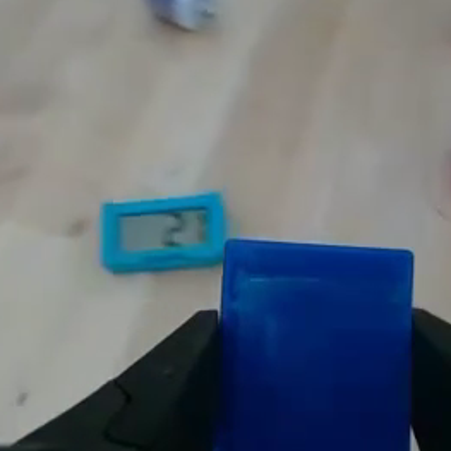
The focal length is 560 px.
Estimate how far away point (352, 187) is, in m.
0.303
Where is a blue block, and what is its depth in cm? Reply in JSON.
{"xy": [312, 431], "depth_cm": 9.1}
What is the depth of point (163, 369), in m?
0.078
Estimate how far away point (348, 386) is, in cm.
9.2
